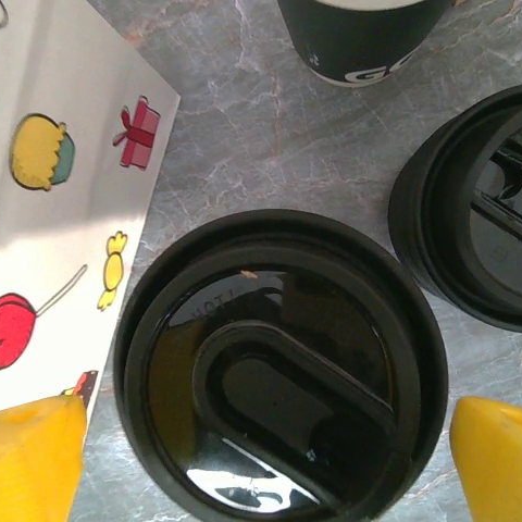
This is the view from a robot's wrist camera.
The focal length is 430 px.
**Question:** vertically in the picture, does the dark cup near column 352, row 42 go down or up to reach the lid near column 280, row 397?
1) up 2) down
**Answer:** 2

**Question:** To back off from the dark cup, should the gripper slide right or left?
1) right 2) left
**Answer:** 2

